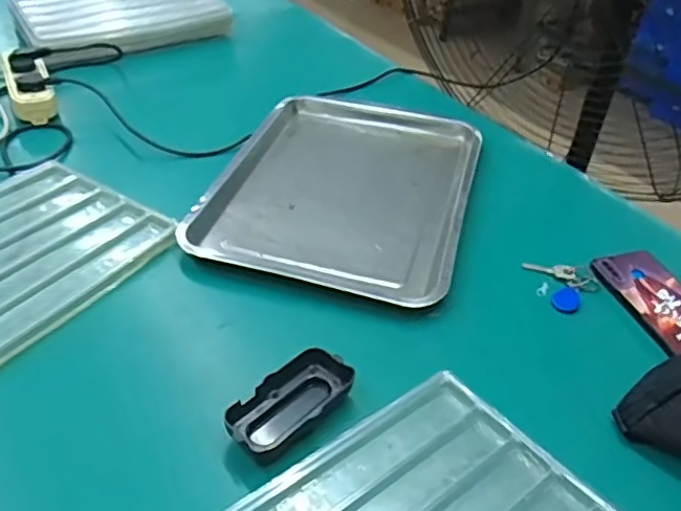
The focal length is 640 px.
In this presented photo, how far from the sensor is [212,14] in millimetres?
1071

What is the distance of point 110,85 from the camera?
3.187 ft

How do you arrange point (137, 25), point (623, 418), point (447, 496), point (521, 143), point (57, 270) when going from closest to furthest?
point (447, 496) → point (623, 418) → point (57, 270) → point (521, 143) → point (137, 25)

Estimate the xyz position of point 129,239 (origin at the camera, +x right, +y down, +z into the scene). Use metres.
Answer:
(-0.221, -0.017, 0.667)

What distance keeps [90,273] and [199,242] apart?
11.1 cm

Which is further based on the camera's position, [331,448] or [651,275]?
[651,275]

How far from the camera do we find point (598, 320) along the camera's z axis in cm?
62.2

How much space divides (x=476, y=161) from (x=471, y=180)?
44mm

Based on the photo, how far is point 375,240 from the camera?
70.9 cm

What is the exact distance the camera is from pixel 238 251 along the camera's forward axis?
26.51 inches

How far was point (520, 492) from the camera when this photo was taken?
46.9 cm

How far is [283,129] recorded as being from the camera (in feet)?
2.843

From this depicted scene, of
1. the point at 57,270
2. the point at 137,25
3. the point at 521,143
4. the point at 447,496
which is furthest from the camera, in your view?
the point at 137,25

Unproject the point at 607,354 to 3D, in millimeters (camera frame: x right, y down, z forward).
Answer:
(252, 94, 604)

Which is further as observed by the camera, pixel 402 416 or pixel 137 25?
pixel 137 25

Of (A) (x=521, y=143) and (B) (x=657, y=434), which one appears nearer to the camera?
(B) (x=657, y=434)

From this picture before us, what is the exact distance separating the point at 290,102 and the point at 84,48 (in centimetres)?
32.2

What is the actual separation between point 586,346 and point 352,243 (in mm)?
261

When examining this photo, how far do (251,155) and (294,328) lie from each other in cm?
25.8

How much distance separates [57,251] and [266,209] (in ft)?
0.745

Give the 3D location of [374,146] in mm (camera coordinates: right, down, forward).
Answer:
(46, -148, 861)

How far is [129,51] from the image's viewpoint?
1.014 meters

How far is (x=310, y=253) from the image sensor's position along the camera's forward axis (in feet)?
2.264
